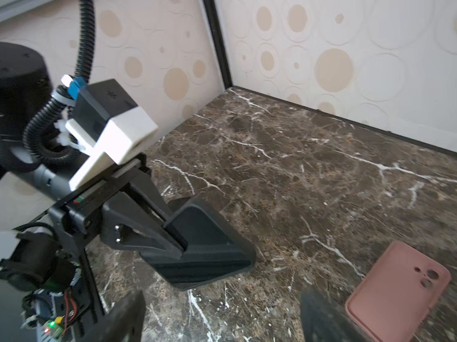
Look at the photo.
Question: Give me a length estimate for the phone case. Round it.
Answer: 15 centimetres.

